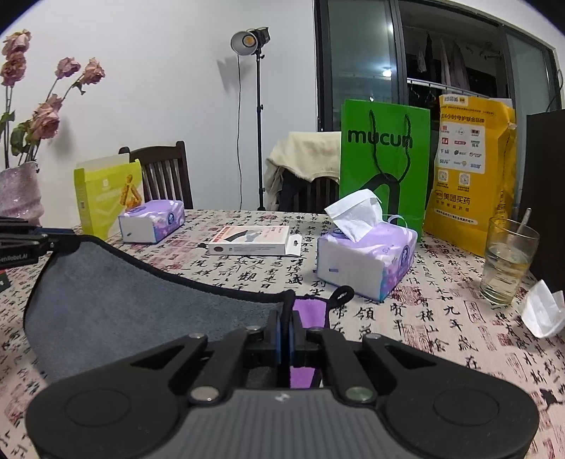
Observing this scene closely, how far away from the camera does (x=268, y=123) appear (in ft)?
5.377

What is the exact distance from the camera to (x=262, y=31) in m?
1.256

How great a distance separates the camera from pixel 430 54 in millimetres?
2052

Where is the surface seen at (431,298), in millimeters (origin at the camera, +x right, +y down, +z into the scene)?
(190, 57, 297)

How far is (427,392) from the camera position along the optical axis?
0.166 ft

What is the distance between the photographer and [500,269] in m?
0.262

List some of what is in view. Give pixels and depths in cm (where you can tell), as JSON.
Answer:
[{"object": "calligraphy tablecloth", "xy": [441, 318], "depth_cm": 26.3}, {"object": "green paper bag", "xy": [384, 159], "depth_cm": 43.6}, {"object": "yellow bag", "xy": [469, 170], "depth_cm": 38.6}, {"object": "flat white box", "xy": [250, 240], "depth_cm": 43.4}, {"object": "crumpled tissue", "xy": [543, 311]}, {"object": "towel", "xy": [123, 304]}]

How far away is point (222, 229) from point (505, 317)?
49.5cm

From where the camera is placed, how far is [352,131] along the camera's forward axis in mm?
433

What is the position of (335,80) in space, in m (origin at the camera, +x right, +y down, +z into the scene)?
(0.395, -1.324, 1.664)

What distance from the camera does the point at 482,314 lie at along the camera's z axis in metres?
0.257

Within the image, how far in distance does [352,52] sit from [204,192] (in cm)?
154.5

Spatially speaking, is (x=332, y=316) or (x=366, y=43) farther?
(x=366, y=43)

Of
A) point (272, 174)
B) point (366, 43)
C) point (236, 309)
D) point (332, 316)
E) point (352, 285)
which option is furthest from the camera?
point (366, 43)

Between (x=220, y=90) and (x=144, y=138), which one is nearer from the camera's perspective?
(x=144, y=138)

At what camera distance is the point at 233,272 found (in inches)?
15.07

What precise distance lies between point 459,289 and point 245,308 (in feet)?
0.998

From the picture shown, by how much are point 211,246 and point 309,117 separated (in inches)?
63.96
